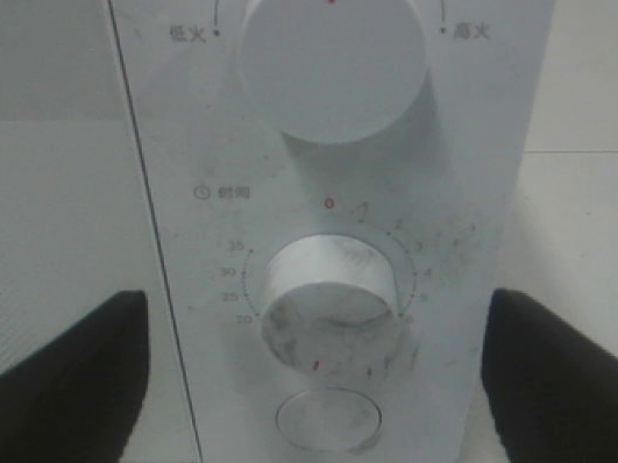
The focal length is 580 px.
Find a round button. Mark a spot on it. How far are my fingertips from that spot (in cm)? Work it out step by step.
Where the fingertips would meet: pixel (319, 331), depth ≈ 12.0 cm
Round button: pixel (329, 419), depth ≈ 20.2 cm
Forward = object depth - fingertip depth = 20.2 - 12.0 = 8.2 cm
Right of the fingertips ≈ 0.4 cm
Down from the fingertips ≈ 5.1 cm
Total distance = sqrt(forward^2 + right^2 + down^2) = sqrt(8.2^2 + 0.4^2 + 5.1^2) = 9.7 cm
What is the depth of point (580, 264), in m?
0.341
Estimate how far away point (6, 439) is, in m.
0.067
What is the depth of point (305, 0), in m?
0.108
